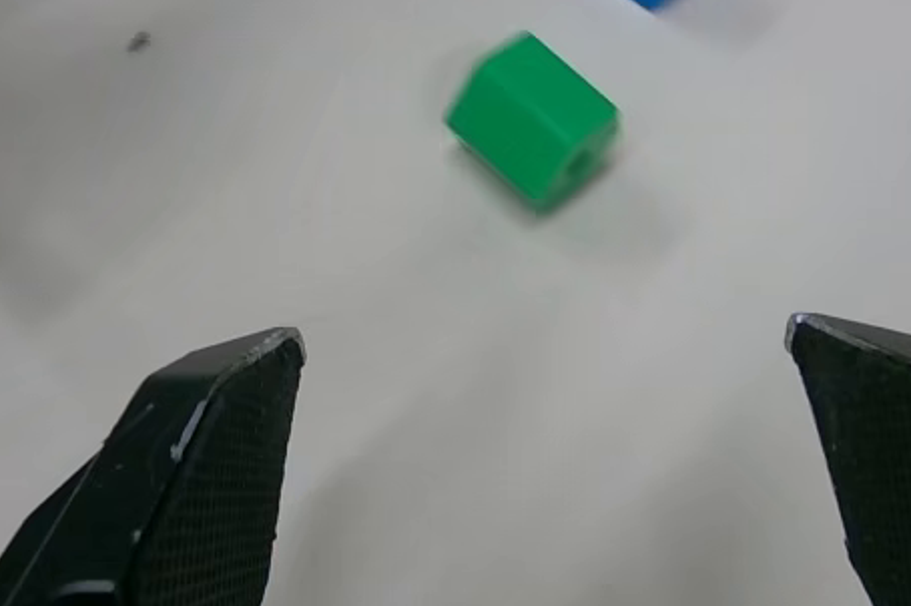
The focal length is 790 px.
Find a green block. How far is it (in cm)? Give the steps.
Pixel: (526, 113)
Endpoints: (475, 68), (592, 172)
Span in the image = sqrt((592 - 475)**2 + (172 - 68)**2) = 157 px
True span ~ 3.7 cm
Distance from the camera = focal length * true span / span in the image = 790 * 3.7 / 157 = 18.6 cm
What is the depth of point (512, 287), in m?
0.176
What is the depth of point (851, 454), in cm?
8.8
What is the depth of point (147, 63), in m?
0.191
